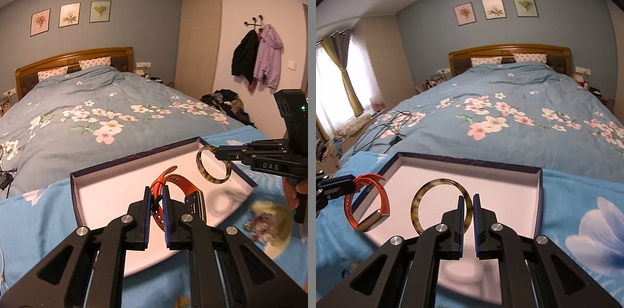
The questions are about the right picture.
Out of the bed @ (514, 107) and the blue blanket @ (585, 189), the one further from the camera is the bed.
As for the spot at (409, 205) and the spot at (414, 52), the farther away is the spot at (414, 52).
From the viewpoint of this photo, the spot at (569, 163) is 32 cm away.
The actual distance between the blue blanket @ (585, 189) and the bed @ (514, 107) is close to 58 cm.
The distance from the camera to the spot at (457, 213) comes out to 9 cm.
